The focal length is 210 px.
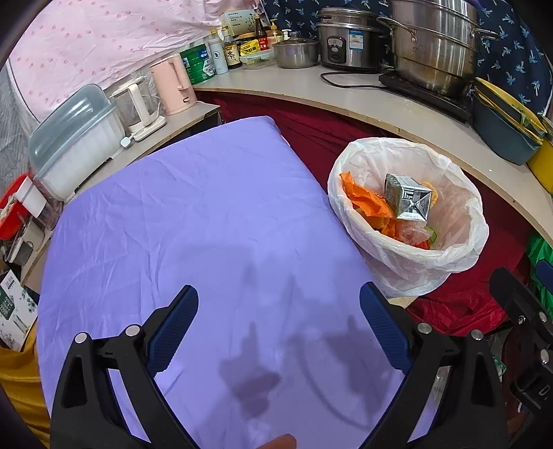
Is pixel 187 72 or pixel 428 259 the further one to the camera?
pixel 187 72

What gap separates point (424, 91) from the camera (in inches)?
14.55

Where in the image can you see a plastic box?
[76,135]

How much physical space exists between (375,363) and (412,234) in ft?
0.63

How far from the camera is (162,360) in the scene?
6.5cm

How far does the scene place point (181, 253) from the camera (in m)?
0.27

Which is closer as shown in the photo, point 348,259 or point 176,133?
point 348,259

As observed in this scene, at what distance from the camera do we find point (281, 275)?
0.24m

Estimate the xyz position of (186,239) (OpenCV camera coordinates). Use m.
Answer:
(-0.129, 0.021, 0.282)

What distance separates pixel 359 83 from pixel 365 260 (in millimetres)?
554

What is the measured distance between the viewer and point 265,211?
0.969 ft

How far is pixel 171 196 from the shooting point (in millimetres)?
342

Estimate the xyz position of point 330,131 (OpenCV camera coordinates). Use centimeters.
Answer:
(14.3, -25.0, 51.8)

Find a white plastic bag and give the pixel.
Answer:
(460,256)

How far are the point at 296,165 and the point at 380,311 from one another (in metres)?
0.30

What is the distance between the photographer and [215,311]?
0.22m

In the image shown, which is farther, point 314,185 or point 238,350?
point 314,185

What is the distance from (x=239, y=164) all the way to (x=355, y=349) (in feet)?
1.10

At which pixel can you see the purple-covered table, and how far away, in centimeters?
[207,214], 30.5 centimeters

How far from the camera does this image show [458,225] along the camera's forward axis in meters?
0.25
